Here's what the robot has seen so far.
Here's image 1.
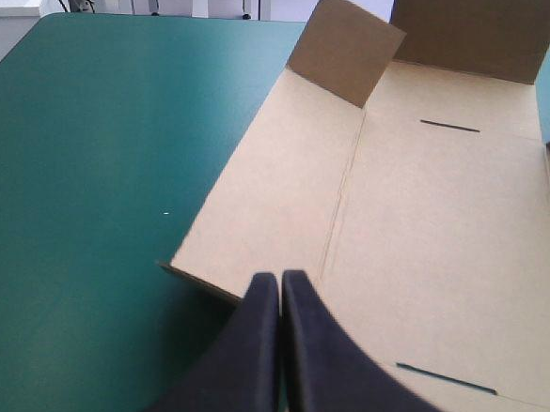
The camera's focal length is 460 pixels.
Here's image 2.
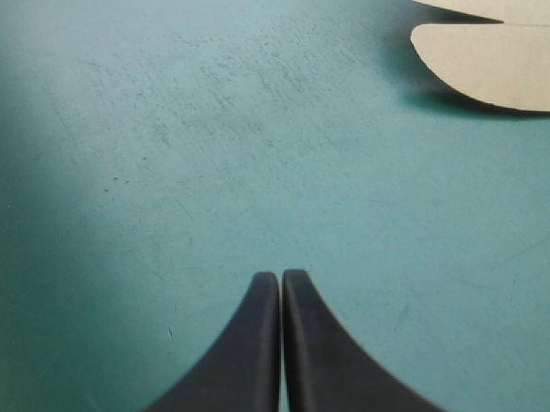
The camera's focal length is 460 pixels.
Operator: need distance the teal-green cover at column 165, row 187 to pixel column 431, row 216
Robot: 0.208m
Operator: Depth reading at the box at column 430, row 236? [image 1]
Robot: 0.334m
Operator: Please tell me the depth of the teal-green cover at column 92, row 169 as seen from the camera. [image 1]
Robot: 0.430m
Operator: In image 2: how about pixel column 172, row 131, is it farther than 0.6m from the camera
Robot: no
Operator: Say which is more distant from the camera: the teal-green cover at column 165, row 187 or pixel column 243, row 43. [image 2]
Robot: pixel column 243, row 43
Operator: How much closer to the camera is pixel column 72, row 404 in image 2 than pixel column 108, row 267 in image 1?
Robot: 0.075m
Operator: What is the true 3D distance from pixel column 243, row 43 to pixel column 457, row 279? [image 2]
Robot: 0.345m
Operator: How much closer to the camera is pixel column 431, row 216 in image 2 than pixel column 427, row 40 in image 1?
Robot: 0.103m
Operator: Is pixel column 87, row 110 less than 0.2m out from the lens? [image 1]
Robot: no
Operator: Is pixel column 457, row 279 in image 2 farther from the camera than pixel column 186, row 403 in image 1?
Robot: yes
